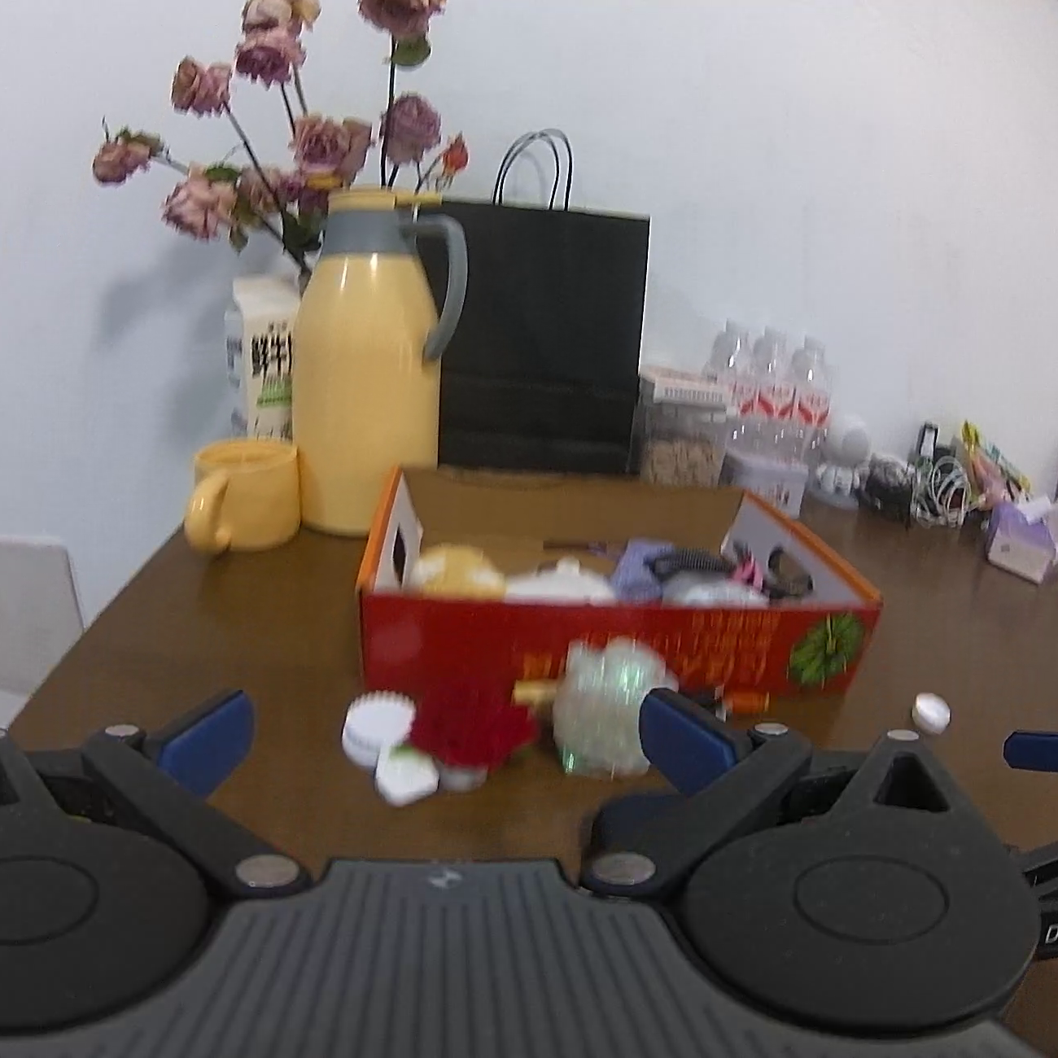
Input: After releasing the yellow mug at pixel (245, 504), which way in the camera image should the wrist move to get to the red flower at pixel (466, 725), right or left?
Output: right
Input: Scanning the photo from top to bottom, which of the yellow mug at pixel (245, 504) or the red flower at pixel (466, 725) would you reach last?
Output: the red flower
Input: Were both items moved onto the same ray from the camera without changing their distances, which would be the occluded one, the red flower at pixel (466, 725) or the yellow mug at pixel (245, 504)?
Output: the yellow mug
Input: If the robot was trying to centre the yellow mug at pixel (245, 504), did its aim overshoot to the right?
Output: yes
